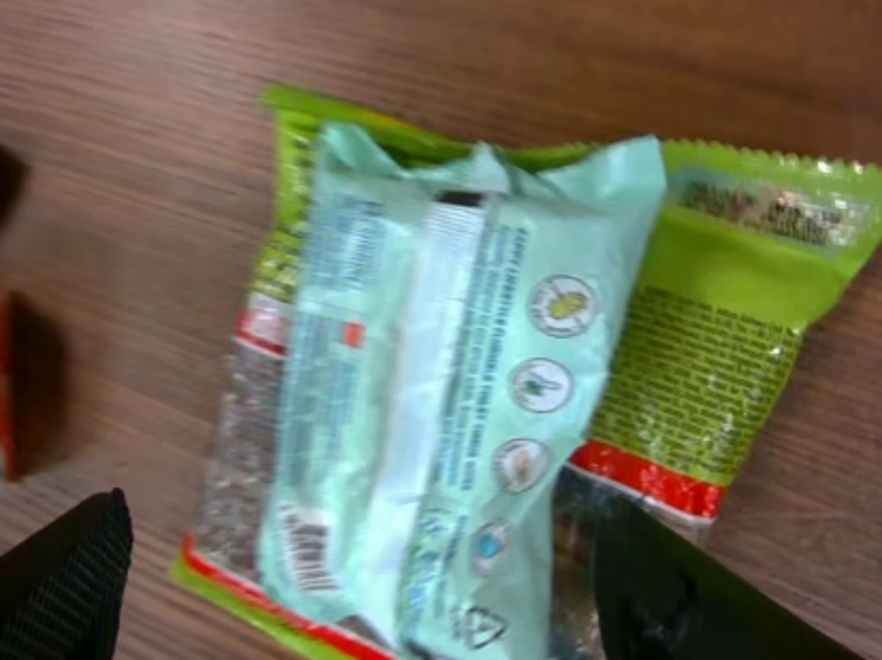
- The pale green crinkly plastic packet at pixel column 474, row 256 is the target. Which way does the green translucent plastic packet at pixel column 776, row 222 have to move in the image to reach it, right or left?
= left
- Does the gripper overshoot the green translucent plastic packet at pixel column 776, row 222 with its fingertips when it advances 3 cm in its pointing direction?
= No
- Which vertical direction in the image should the gripper move in to avoid contact with the pale green crinkly plastic packet at pixel column 474, row 256?
= down
